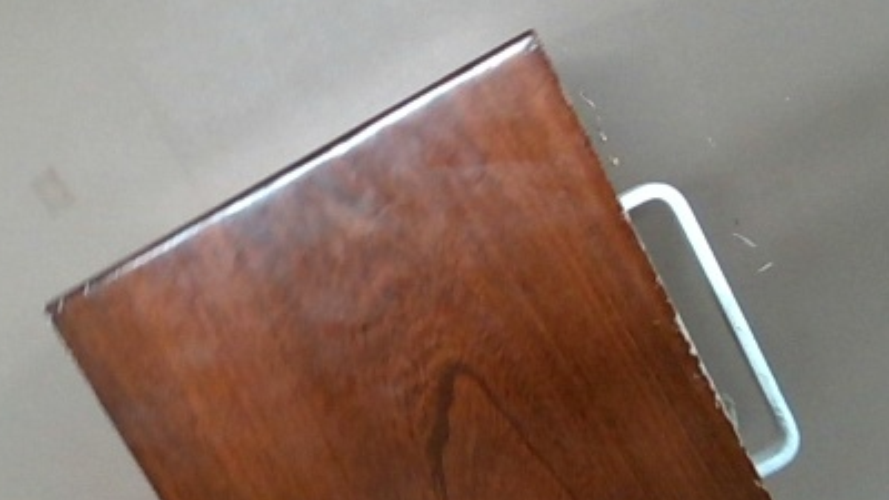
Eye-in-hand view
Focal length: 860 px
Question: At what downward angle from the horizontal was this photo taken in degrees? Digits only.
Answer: 82

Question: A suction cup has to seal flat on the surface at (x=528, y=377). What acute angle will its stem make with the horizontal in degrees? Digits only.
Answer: 90

